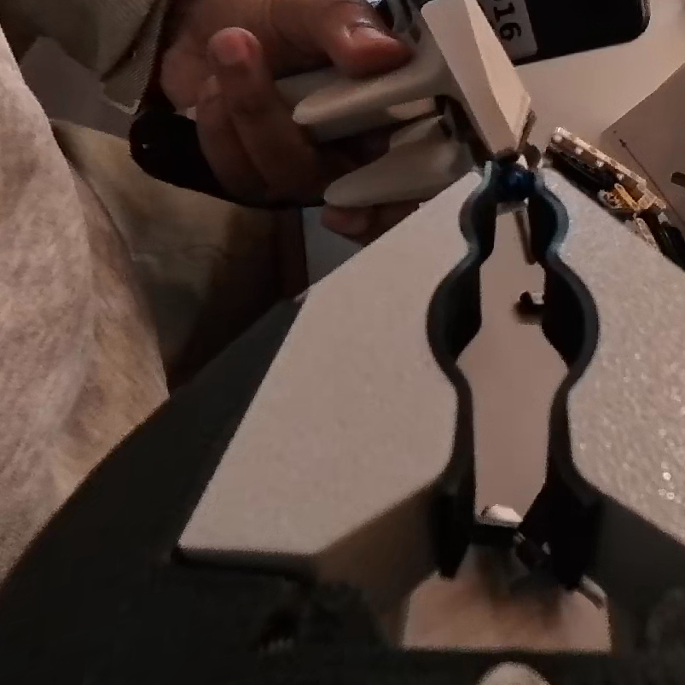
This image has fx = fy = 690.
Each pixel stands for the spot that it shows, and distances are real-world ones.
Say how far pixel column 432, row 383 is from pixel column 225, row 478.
24 millimeters.
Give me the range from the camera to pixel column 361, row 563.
71 millimeters.
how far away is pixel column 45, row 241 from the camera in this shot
178 millimeters.
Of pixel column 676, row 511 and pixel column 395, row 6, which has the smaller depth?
Pixel column 676, row 511.
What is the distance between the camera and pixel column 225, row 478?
79 millimeters.
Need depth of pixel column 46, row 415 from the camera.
160 millimeters.
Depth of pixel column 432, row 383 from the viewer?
84 millimeters.
